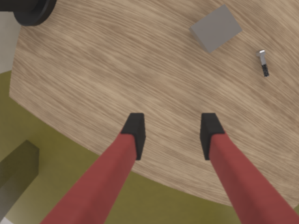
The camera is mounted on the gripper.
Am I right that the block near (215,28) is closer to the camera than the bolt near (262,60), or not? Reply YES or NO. YES
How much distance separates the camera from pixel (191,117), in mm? Roughly 241 millimetres
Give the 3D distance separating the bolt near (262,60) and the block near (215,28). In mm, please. Roughly 83 millimetres
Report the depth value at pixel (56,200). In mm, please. Roughly 1548 millimetres
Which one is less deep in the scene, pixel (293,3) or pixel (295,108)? Pixel (293,3)
